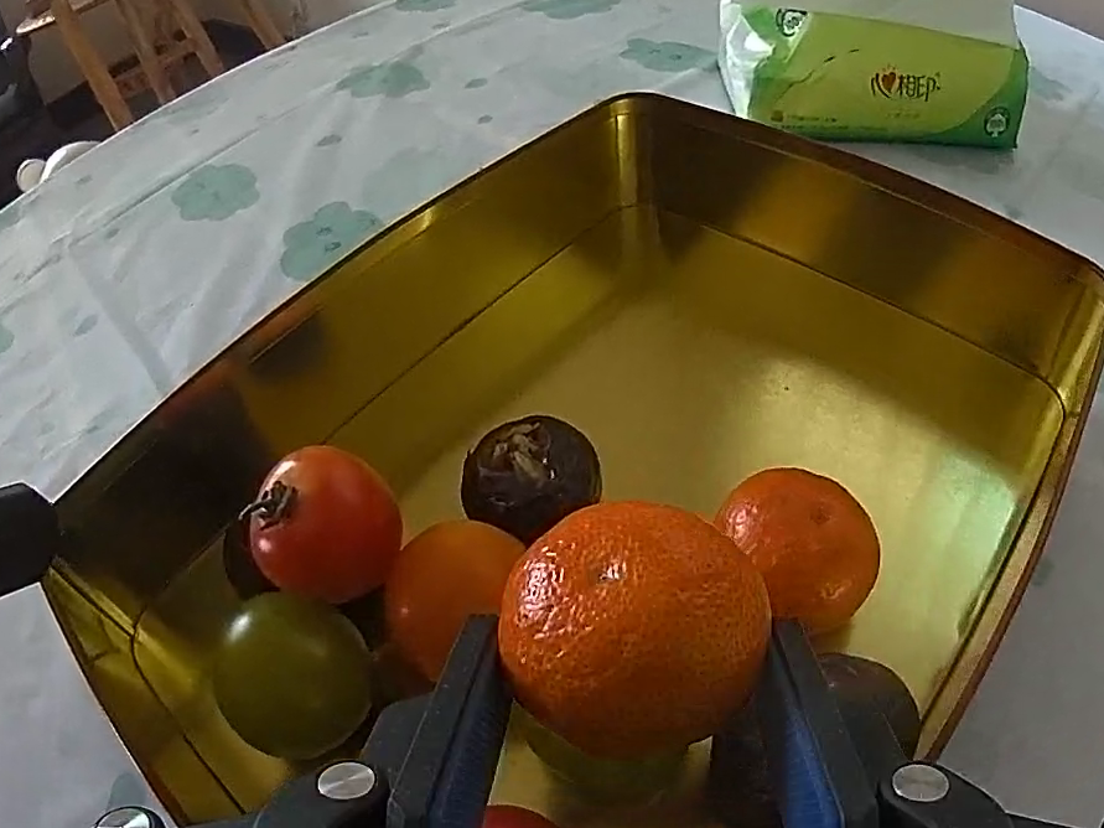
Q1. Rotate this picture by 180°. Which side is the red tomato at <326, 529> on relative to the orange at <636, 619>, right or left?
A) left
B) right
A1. B

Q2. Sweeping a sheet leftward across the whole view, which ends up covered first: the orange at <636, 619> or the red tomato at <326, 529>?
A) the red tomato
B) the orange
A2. B

